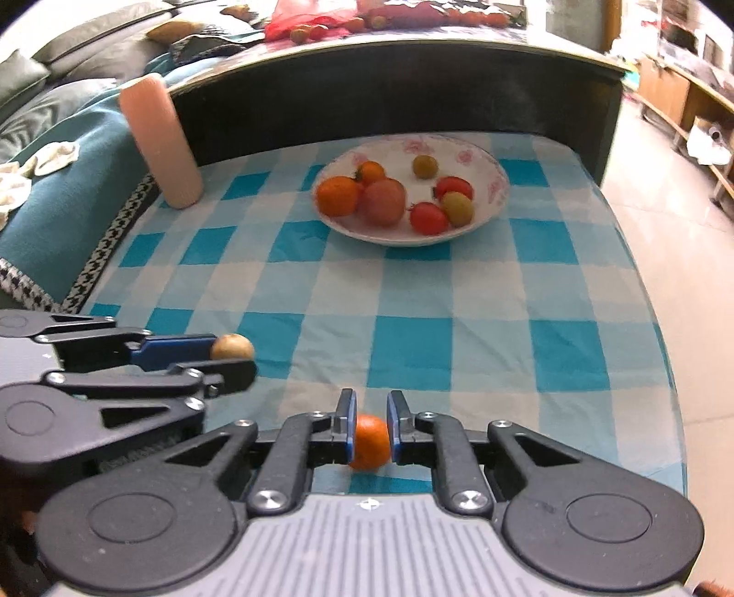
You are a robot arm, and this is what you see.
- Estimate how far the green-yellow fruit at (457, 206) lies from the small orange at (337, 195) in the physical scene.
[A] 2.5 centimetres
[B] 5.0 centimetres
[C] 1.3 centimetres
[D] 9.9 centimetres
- [D]
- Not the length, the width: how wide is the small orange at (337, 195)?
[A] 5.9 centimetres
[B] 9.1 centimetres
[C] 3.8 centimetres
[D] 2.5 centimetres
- [C]
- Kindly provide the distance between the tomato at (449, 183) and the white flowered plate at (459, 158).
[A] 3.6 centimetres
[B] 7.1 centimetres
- [B]
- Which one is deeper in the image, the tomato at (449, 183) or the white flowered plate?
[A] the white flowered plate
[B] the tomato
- [A]
